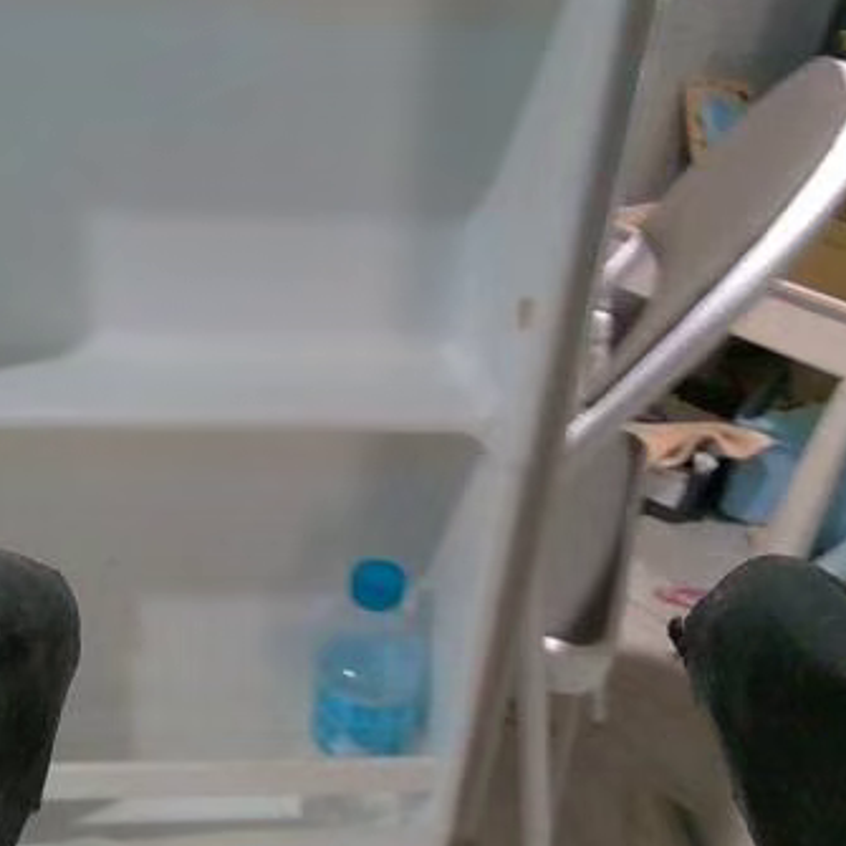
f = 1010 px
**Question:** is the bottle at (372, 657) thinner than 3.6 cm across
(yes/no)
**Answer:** No

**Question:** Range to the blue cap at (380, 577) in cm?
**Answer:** About 54.1 cm

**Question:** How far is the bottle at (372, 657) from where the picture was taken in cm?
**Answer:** About 55.8 cm

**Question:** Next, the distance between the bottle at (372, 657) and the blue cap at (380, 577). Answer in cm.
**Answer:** About 4.8 cm

